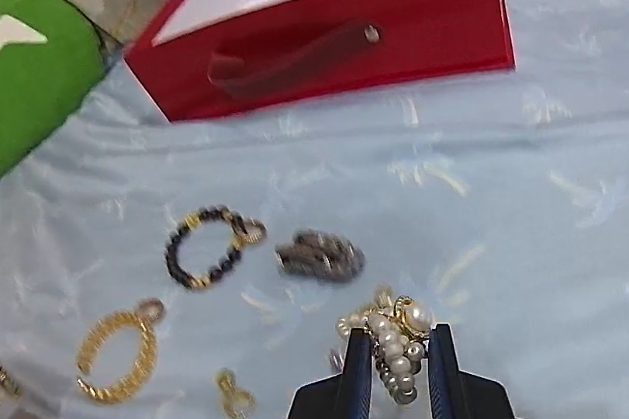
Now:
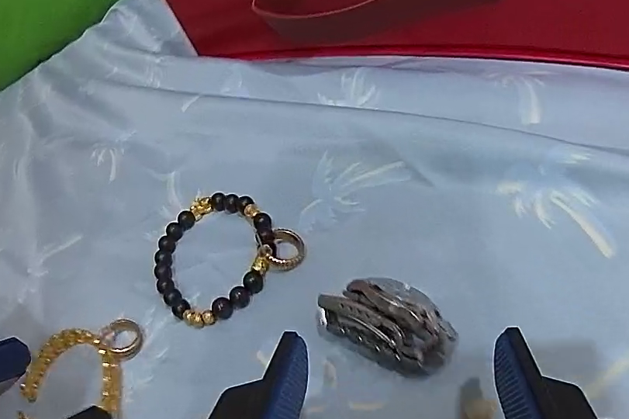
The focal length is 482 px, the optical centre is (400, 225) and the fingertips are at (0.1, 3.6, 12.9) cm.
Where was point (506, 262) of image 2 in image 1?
[394, 211]
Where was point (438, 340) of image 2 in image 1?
[353, 261]
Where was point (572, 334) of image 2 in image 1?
[438, 243]
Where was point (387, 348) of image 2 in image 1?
[322, 270]
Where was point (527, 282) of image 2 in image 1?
[408, 220]
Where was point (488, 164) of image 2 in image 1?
[379, 154]
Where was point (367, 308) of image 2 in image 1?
[307, 247]
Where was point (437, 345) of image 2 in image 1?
[352, 264]
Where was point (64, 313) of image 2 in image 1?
[100, 310]
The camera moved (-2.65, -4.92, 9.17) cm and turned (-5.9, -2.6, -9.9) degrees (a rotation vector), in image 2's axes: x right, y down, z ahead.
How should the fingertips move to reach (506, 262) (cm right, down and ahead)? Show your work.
In image 1: (394, 211)
Lens distortion: small
Without the rotation = (394, 211) rotated by (5.9, 2.6, 9.9) degrees = (423, 162)
Disparity in y = 162 - 262 = -100 px
Pixels from centre = 162 - 225 = -63 px
Depth = (focal length × move down - pixels from centre × move ahead) / disparity = (482 × (-4.92) - (-63) × 9.17) / (-100) = (-2371.44 - (-577.71)) / (-100) = -1793.73 / (-100) = 17.9 cm
Right of the camera = (x - centre x) × depth / focal length = (506 - 400) × 17.9 / 482 = 3.9 cm
Down from the camera = (y - centre y) × depth / focal length = (262 - 225) × 17.9 / 482 = 1.4 cm
From the fingertips = (right, down, depth) - fingertips = (3.9, 1.4, 17.9) - (0.1, 3.6, 12.9) = (3.8, -2.2, 5.0) cm
Would closing now pinch that exact spot? no
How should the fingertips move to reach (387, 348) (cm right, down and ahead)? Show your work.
In image 1: (322, 270)
Lens distortion: small
Without the rotation = (322, 270) rotated by (5.9, 2.6, 9.9) degrees = (342, 208)
Disparity in y = 208 - 348 = -140 px
Pixels from centre = 208 - 225 = -17 px
Depth = (focal length × move down - pixels from centre × move ahead) / disparity = (482 × (-4.92) - (-17) × 9.17) / (-140) = (-2371.44 - (-155.89)) / (-140) = -2215.55 / (-140) = 15.8 cm
Right of the camera = (x - centre x) × depth / focal length = (387 - 400) × 15.8 / 482 = -0.4 cm
Down from the camera = (y - centre y) × depth / focal length = (348 - 225) × 15.8 / 482 = 4.0 cm
From the fingertips = (right, down, depth) - fingertips = (-0.4, 4.0, 15.8) - (0.1, 3.6, 12.9) = (-0.5, 0.4, 2.9) cm
Would closing now pinch that exact spot? no
